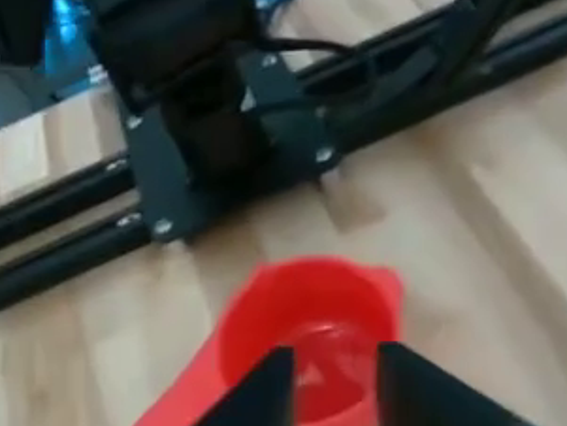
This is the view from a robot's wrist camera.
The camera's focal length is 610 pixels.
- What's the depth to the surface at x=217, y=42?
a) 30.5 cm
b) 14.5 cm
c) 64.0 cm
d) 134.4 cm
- a) 30.5 cm
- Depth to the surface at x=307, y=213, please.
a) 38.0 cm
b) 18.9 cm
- a) 38.0 cm
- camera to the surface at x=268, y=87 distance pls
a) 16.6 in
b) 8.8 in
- a) 16.6 in
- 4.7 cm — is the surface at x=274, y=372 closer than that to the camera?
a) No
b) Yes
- a) No
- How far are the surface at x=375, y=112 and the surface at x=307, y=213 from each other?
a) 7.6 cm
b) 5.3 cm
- a) 7.6 cm
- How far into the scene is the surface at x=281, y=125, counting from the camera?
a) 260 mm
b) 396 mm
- b) 396 mm
